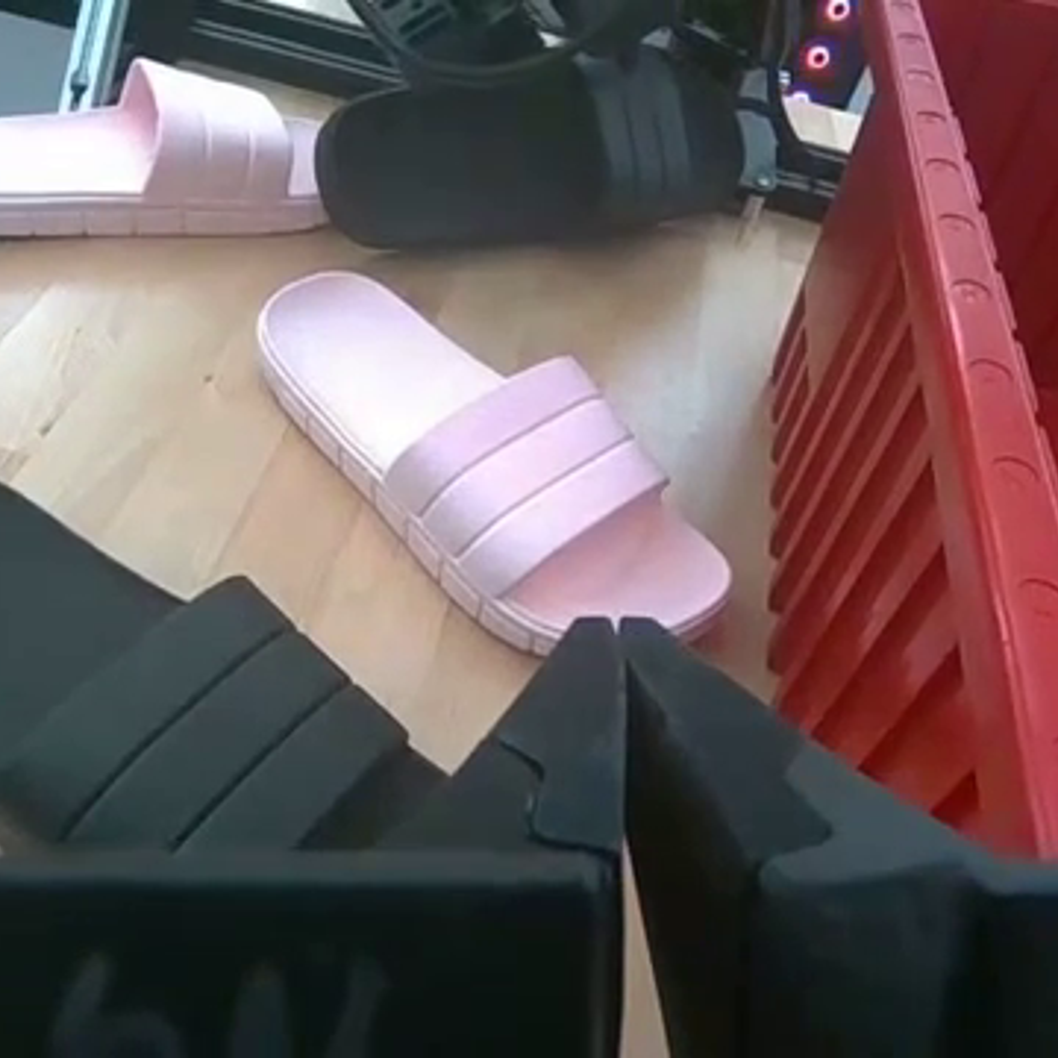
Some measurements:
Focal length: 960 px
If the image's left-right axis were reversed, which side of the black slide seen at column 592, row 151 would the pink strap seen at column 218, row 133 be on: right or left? right
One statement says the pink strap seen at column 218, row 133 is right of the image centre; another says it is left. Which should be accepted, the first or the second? the second
